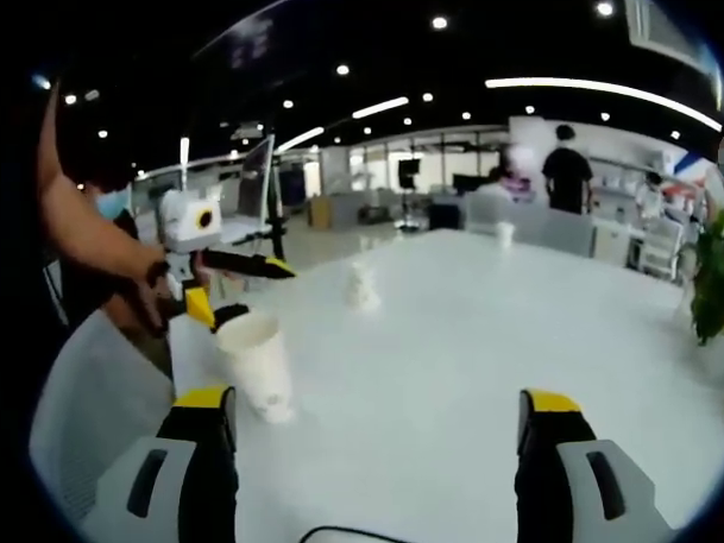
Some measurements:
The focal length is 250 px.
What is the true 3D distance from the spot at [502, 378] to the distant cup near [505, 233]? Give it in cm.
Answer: About 72.4 centimeters, straight-line.
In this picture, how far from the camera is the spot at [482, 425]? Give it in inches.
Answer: That's 8.1 inches.
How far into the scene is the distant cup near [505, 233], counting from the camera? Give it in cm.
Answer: The camera is 82.8 centimeters from the distant cup near [505, 233].
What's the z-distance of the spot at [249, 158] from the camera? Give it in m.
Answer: Depth: 0.707 meters.
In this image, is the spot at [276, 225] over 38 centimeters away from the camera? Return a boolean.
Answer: True
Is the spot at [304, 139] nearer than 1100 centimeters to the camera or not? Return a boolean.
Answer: True
